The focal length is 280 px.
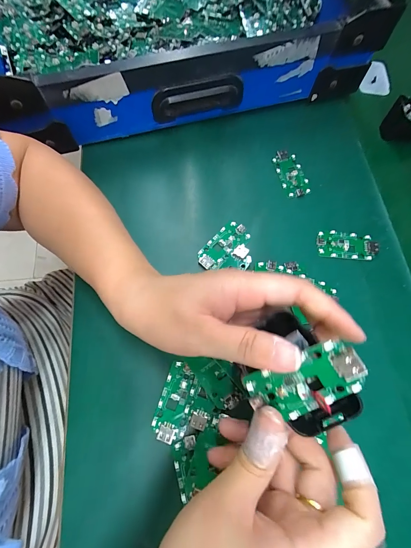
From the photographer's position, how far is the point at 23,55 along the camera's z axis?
0.331 m

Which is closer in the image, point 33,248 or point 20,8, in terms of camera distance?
point 20,8

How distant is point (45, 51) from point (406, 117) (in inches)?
17.88

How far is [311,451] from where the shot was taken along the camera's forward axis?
163mm

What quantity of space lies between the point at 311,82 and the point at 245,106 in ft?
0.280

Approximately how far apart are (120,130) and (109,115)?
2.2 centimetres

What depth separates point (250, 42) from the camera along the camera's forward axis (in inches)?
10.97

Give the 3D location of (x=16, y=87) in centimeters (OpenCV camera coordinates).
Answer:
(-17.0, -16.7, 24.7)

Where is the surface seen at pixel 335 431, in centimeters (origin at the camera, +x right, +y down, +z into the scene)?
(7.3, 8.9, 15.5)

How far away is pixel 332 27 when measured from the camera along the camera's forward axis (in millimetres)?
288

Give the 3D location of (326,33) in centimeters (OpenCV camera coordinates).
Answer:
(12.8, -25.4, 29.2)

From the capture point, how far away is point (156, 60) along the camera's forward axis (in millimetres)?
269

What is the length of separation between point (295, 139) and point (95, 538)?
441mm

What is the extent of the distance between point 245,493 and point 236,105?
37.2 cm

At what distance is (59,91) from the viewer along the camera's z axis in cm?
26.1

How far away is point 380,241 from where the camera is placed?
0.297 meters

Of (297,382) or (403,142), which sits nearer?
(297,382)

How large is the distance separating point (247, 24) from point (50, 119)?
306 mm

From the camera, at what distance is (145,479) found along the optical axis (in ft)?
0.720

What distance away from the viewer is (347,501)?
0.135 metres

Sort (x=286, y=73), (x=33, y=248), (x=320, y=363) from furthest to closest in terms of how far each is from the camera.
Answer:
(x=33, y=248) → (x=286, y=73) → (x=320, y=363)

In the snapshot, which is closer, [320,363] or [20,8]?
[320,363]

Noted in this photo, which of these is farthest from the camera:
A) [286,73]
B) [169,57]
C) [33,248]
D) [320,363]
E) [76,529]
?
[33,248]
